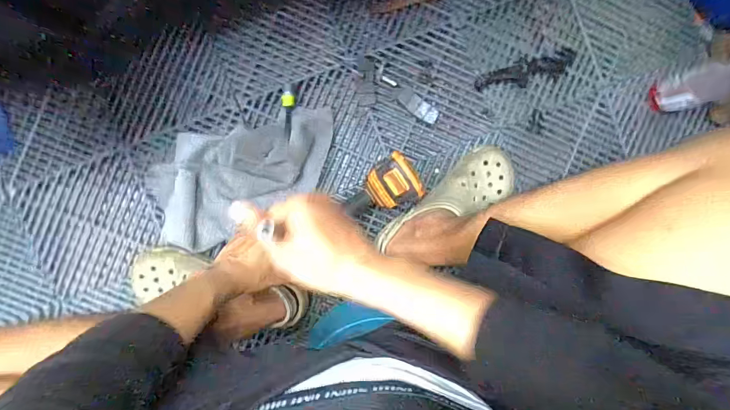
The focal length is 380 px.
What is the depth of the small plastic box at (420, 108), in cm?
64.5
